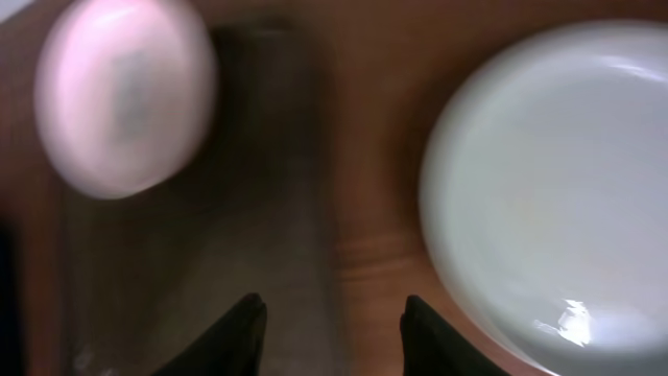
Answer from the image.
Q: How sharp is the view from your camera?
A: The image is quite blurry, with soft edges and dim lighting.
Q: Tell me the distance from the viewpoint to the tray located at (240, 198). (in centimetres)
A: about 29cm
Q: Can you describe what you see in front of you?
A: I see a large white plate on a brown wooden-looking surface, next to a dark tray-like rectangle with a smaller pinkish-white oval object at its upper left, and two dark gripper tips at the bottom.
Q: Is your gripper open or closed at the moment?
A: It's open
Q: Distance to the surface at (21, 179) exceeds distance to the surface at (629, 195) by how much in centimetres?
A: about 20cm
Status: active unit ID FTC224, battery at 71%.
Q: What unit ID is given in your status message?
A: FTC224
